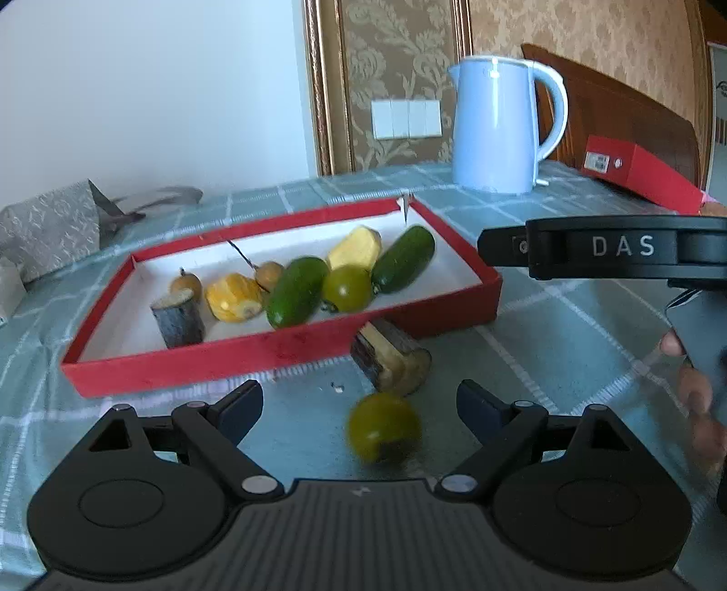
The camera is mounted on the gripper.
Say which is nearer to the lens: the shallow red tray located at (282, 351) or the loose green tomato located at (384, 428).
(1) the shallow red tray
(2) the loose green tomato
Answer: 2
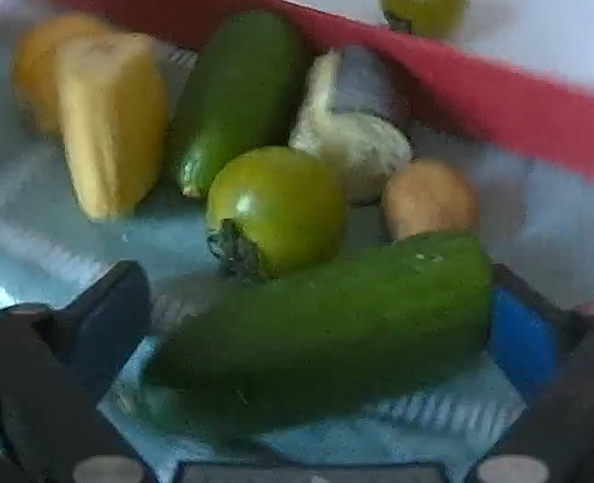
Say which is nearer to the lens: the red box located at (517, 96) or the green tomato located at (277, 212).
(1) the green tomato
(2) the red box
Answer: 1
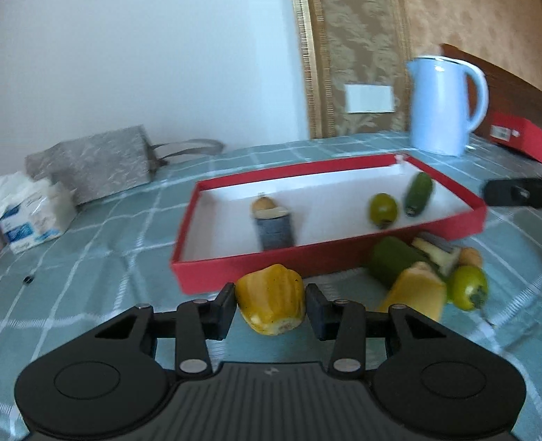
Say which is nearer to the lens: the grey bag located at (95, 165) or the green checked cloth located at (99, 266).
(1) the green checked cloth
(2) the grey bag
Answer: 1
